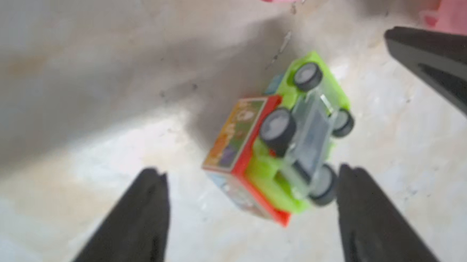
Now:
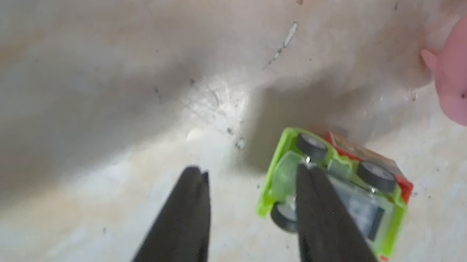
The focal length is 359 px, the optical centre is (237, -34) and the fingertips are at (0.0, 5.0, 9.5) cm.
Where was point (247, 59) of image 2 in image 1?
[244, 65]
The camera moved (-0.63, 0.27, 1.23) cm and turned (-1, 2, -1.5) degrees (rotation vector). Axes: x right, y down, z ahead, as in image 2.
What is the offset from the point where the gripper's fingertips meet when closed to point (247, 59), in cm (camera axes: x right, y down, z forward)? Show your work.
Match in image 1: (244, 65)
Lens distortion: small
With the camera's turn undone = (244, 65) rotated by (1, -2, 1.5) degrees = (229, 58)
Shift in x = 229 - 247 = -18 px
Pixels from centre = 229 - 237 = -8 px
Depth = (focal length × move right - pixels from centre × move ahead) / shift = (359 × (-0.63) - (-8) × 1.23) / (-18) = (-226.17 - (-9.84)) / (-18) = -216.33 / (-18) = 12.0 cm
Right of the camera ≈ 0.3 cm
Down from the camera ≈ 2.9 cm
Offset = (right, down, depth) - fingertips = (0.3, 2.9, 12.0) - (0.0, 5.0, 9.5) = (0.3, -2.1, 2.5) cm
Between the fingers? no
